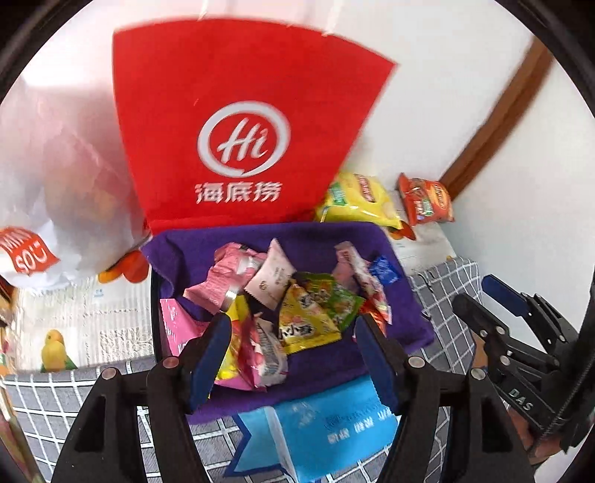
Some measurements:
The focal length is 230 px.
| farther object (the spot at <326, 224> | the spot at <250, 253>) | The spot at <326, 224> |
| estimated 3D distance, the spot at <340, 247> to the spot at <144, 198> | 26.6 cm |
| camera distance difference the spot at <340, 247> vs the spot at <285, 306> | 9.2 cm |
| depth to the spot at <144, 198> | 20.1 cm |
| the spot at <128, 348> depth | 19.6 cm |
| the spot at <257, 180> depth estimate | 23.3 cm |
